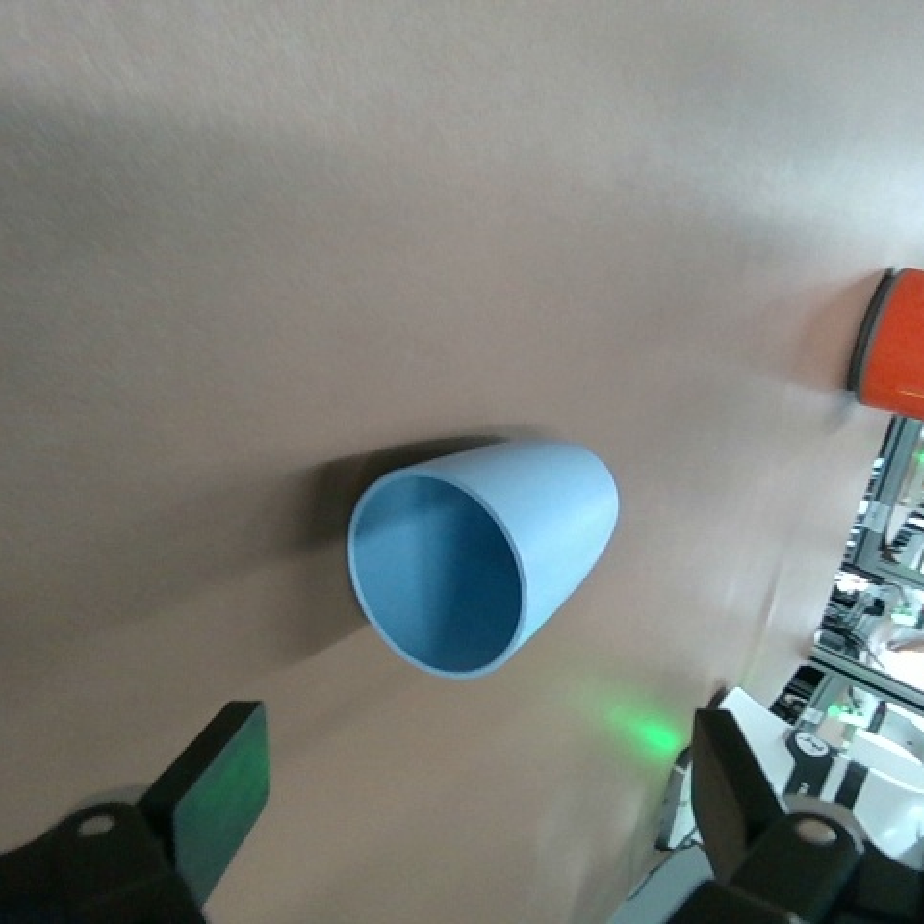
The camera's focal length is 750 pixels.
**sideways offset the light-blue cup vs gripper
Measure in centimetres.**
1.4 centimetres to the left

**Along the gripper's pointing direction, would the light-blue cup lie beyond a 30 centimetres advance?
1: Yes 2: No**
2

